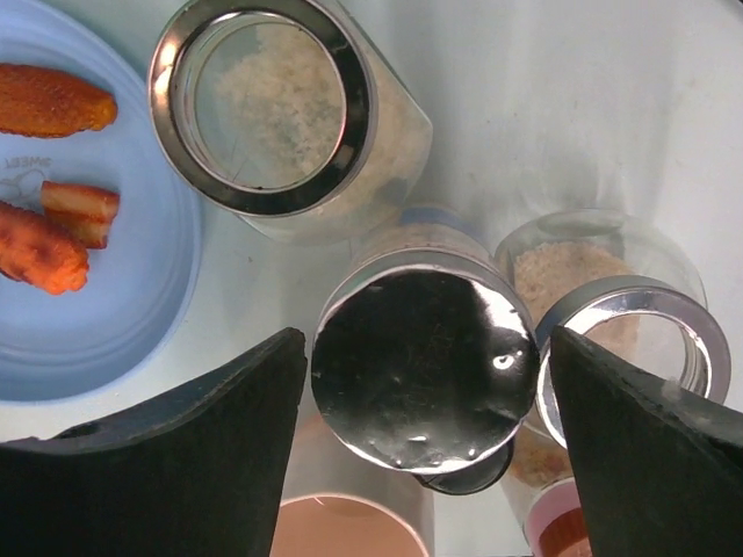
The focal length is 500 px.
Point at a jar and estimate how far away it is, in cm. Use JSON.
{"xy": [423, 348], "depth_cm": 11.8}
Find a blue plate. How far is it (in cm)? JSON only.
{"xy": [29, 347], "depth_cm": 27.0}
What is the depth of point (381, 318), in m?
0.116
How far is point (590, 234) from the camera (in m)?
0.263
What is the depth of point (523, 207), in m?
0.260
